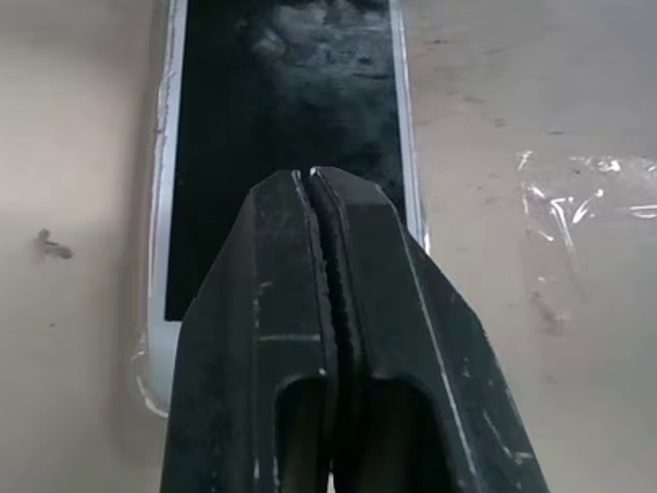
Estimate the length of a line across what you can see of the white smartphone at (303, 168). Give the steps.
True size ≈ 5.8 cm
Endpoints: (153, 159), (415, 175)
Size in the image = √((415 − 153)² + (175 − 159)²) = 262 px
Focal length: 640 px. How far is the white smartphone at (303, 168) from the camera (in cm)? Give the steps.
Distance = focal length × true size ÷ size in the image = 640 × 5.8 ÷ 262 = 14.2 cm
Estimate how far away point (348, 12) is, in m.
0.160
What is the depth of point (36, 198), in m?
0.134
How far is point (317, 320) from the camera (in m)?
0.063
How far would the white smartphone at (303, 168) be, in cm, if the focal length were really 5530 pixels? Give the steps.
Distance = focal length × true size ÷ size in the image = 5530 × 5.8 ÷ 262 = 122.4 cm
